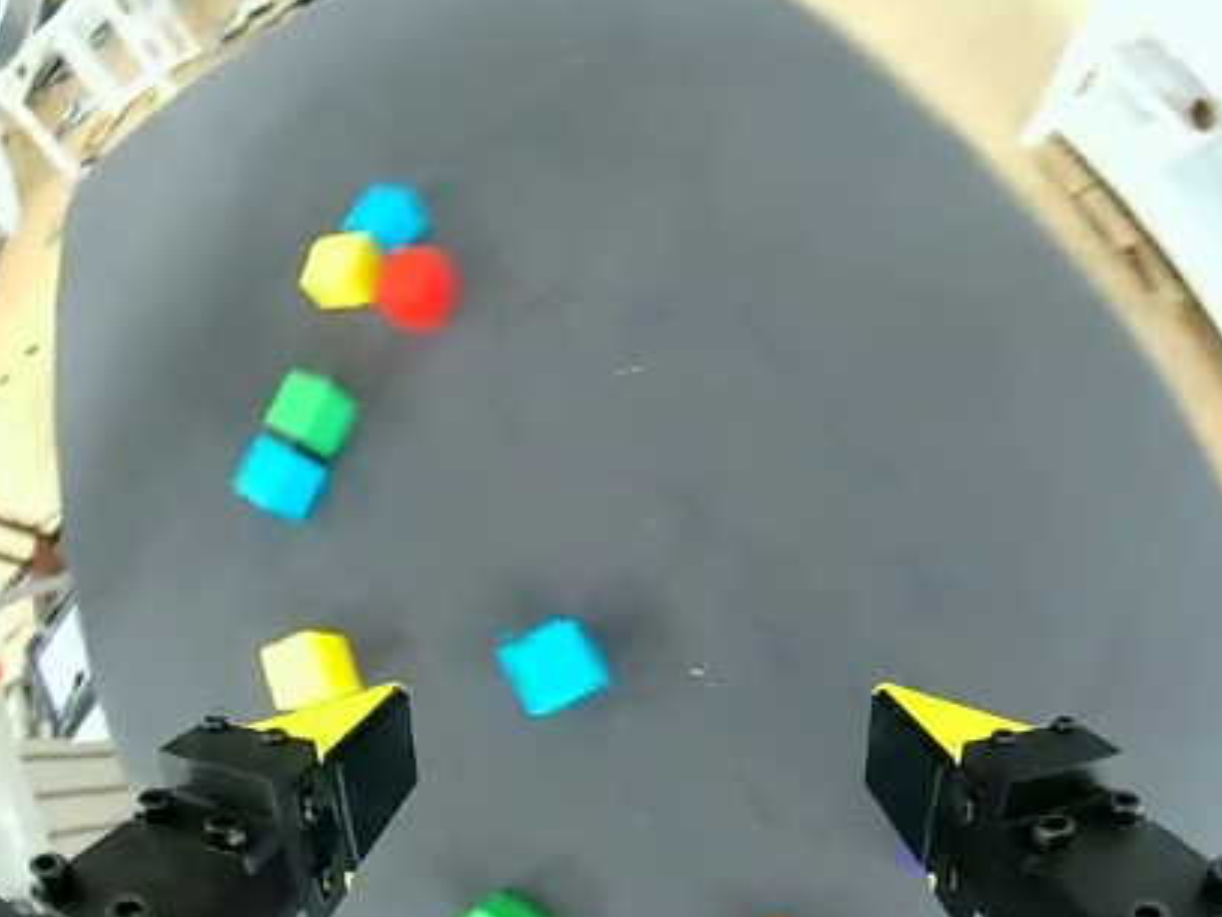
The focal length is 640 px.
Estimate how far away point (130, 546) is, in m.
0.291
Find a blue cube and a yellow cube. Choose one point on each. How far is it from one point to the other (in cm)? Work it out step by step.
Blue cube: pixel (552, 663), depth ≈ 24.3 cm
Yellow cube: pixel (306, 666), depth ≈ 24.3 cm
Offset in the image plane ≈ 11.6 cm
Depth offset = 24.3 - 24.3 = 0.0 cm
Total distance = √(offset in the image plane² + depth offset²) = √(11.6² + 0.0²) = 11.6 cm
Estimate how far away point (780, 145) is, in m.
0.350
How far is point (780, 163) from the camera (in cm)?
34.6
